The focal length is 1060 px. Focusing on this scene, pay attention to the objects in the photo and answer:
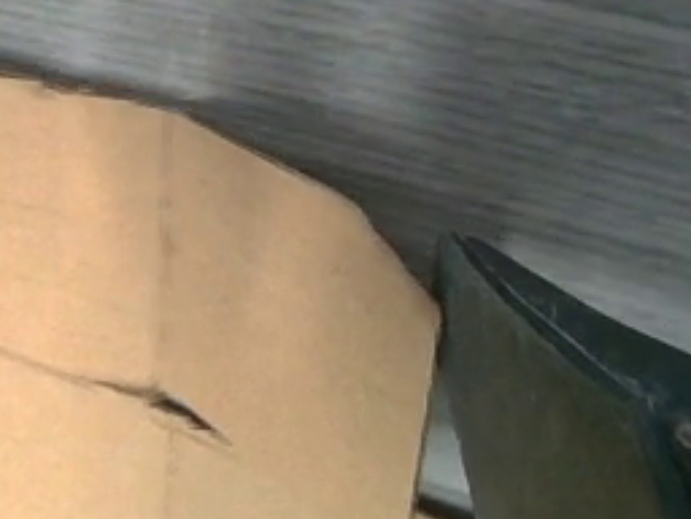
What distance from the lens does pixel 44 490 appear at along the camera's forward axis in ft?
0.73

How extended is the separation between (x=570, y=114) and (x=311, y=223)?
43 millimetres

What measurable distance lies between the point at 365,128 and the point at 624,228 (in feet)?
0.13

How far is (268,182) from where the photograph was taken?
172 mm

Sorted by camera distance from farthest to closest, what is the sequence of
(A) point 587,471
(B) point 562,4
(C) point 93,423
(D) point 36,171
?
(C) point 93,423, (D) point 36,171, (B) point 562,4, (A) point 587,471

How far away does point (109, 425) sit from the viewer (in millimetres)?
207

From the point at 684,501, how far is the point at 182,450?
0.13 meters

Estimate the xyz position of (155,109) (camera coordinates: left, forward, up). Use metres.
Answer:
(0.032, 0.175, 0.025)

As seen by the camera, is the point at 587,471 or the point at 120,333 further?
the point at 120,333

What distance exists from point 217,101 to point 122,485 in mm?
85

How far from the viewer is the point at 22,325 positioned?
0.673 feet

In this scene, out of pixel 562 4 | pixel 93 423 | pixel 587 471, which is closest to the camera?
pixel 587 471

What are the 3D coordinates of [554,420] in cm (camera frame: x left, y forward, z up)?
(-1.9, 10.7, -1.5)

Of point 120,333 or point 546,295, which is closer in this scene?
point 546,295

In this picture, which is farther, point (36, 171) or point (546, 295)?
point (36, 171)

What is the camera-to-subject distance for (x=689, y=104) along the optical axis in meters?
0.15

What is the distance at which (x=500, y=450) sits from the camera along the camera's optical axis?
0.410 feet

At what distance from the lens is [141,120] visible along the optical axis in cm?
17.7

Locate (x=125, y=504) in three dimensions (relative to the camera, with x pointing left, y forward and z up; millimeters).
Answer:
(44, 215, -48)

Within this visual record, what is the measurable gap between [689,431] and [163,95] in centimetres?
11.3

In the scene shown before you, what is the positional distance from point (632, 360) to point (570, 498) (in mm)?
14

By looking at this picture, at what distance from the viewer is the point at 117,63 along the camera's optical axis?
0.18 metres

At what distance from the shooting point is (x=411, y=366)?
175 mm
